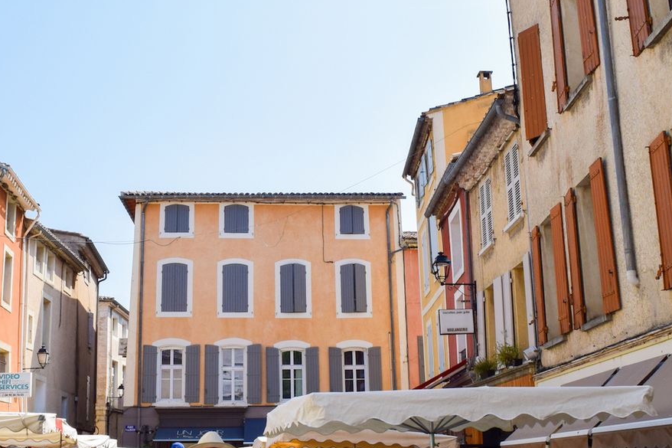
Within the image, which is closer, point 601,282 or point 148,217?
point 601,282

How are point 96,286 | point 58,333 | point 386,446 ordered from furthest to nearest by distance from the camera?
point 96,286 > point 58,333 > point 386,446

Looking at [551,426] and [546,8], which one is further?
[546,8]

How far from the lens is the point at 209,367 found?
35.0m

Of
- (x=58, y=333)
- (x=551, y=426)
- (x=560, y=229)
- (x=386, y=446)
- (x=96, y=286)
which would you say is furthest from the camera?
(x=96, y=286)

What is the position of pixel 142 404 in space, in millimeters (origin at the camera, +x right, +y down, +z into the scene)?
(-7021, 6566, 34144)

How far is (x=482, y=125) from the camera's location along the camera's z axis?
59.6 ft

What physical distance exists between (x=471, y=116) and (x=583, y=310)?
519 inches

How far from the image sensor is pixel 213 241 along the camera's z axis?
120ft

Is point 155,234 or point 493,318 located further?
point 155,234

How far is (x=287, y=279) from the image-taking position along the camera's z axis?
36.6 m

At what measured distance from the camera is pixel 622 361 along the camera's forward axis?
442 inches

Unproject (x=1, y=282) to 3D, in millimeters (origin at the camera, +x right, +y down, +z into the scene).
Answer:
(-8721, 1536, 24275)

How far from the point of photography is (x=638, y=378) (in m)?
9.71

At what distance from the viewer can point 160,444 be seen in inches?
1350

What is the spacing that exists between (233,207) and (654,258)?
27.4 m

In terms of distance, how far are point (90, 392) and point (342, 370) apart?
11.5 m

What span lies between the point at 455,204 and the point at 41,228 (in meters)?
13.0

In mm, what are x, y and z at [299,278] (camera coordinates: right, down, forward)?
(-1413, 2097, 36656)

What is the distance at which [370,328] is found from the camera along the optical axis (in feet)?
120

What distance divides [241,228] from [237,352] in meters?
4.83

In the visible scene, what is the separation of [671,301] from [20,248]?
2116 centimetres

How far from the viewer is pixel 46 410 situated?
96.9 ft
